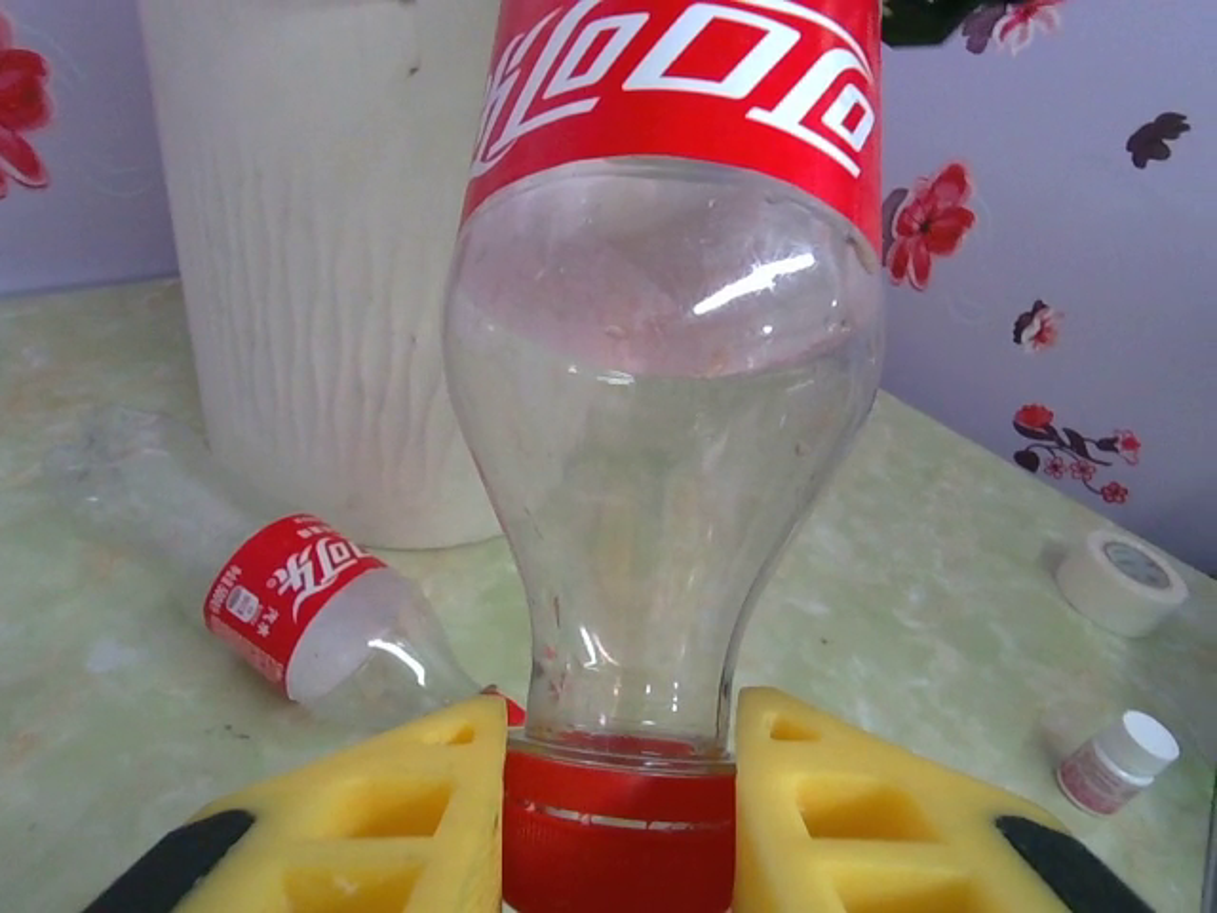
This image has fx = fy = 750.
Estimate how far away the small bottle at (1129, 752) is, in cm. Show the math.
Real size ≈ 5.6 cm
Edge pixels: (1072, 800), (1162, 726)
Size in the image = √((1162 - 1072)² + (800 - 726)²) = 117 px
Depth = focal length × real size / size in the image = 750 × 5.6 / 117 = 35.9 cm
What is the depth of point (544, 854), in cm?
7.7
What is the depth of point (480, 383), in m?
0.093
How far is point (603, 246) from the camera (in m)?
0.088
